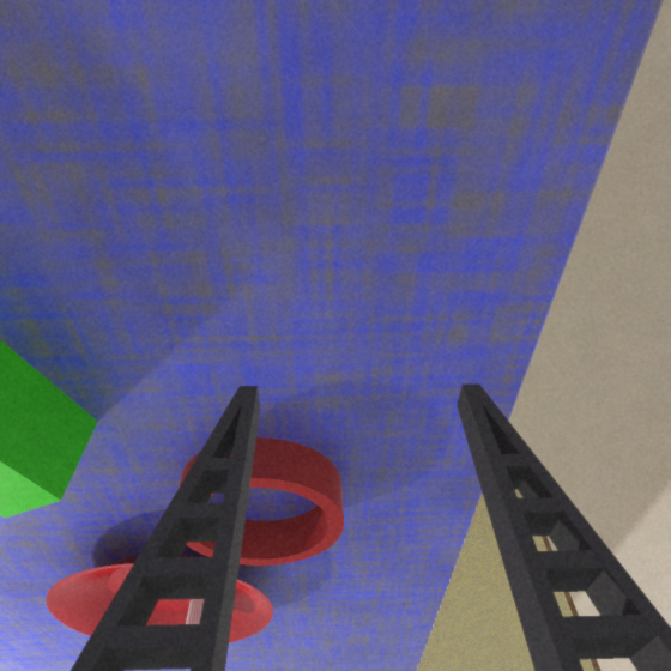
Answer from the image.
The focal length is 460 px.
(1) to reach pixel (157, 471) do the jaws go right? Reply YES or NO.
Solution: NO
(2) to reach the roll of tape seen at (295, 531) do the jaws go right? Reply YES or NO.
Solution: NO
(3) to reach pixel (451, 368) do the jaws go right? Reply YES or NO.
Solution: YES
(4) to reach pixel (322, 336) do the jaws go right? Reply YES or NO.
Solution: NO
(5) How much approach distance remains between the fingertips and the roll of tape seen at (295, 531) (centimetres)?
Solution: Around 5.3 cm to go.
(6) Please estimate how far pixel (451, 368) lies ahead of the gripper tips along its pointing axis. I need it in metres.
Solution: Estimated 0.062 m.
